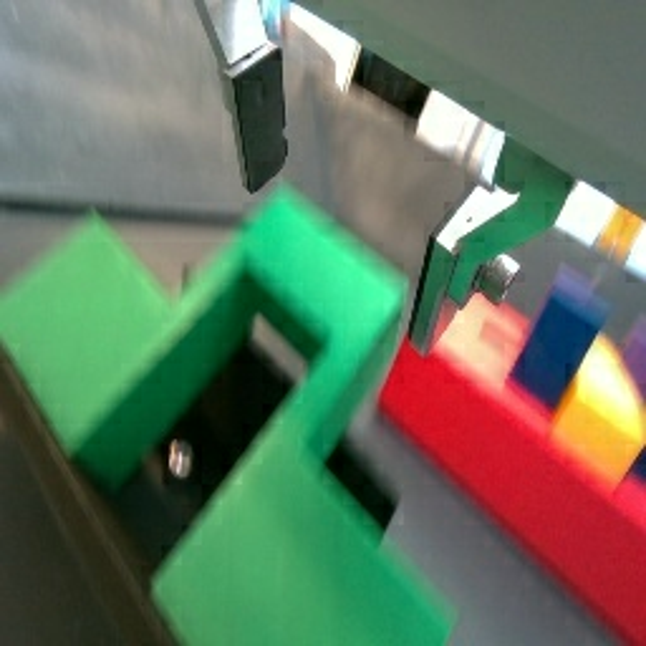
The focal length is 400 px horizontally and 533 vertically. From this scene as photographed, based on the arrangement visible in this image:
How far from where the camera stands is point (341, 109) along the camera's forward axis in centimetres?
61.2

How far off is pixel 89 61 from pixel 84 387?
0.897ft

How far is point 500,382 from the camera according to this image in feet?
0.843

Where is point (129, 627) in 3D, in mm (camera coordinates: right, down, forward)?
(-41, 50, 85)

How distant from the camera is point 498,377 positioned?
26.4cm

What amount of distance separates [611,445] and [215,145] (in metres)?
0.385

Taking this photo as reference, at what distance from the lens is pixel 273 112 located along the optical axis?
153 mm

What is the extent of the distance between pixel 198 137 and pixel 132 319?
300 millimetres

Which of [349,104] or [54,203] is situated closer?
[54,203]

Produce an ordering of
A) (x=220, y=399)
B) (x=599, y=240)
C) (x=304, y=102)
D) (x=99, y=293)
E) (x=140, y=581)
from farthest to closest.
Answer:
1. (x=304, y=102)
2. (x=599, y=240)
3. (x=220, y=399)
4. (x=99, y=293)
5. (x=140, y=581)

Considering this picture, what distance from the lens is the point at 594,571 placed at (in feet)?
0.706

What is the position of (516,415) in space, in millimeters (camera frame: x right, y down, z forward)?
(117, 41, 229)

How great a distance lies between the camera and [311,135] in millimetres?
593

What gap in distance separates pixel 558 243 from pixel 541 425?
32.1 centimetres

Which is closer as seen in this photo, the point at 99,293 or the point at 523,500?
the point at 99,293

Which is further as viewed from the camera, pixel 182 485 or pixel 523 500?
pixel 523 500

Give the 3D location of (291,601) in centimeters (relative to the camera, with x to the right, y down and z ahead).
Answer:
(-0.6, 5.1, 9.6)

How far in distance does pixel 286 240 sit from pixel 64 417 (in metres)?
0.085

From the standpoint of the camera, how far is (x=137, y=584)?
3.55 inches

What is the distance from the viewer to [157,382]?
0.133m

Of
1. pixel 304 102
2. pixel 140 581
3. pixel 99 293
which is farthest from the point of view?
pixel 304 102

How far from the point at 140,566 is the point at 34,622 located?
0.107 ft

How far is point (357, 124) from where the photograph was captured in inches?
23.66
